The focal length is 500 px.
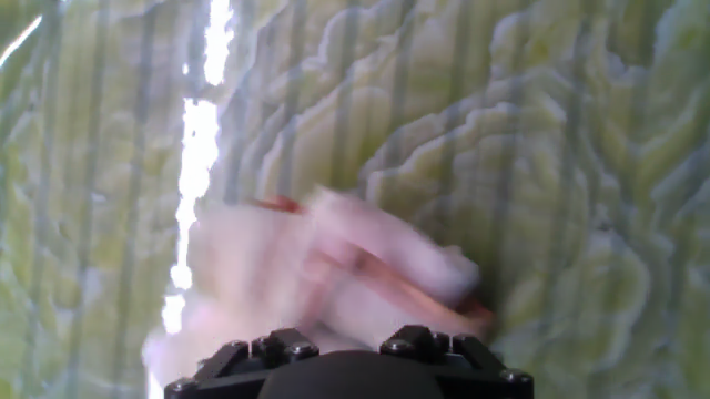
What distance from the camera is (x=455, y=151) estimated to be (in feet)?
1.168

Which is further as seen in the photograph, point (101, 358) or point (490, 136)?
point (101, 358)

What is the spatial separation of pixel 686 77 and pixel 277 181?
0.946ft

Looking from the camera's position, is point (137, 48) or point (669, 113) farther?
point (137, 48)

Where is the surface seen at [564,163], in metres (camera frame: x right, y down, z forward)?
(0.141, -0.022, 0.345)

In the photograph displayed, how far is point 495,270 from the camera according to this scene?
1.161 feet

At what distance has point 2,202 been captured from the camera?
0.415 m

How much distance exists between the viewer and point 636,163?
13.27 inches

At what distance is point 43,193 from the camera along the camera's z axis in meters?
0.409

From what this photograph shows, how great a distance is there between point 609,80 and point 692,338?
0.181m

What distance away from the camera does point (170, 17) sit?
1.273 ft

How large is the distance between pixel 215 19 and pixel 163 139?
3.95 inches

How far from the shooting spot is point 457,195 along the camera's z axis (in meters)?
0.357

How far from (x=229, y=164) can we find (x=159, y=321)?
137mm

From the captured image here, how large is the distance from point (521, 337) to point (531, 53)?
197mm

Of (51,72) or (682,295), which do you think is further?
(51,72)

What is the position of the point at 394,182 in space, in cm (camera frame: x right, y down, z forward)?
(2.6, -0.9, 36.4)

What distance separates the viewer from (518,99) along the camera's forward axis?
0.348m

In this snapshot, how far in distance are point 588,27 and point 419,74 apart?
116 mm

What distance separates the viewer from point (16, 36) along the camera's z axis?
410mm

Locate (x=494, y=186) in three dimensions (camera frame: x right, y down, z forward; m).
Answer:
(0.095, -0.006, 0.352)
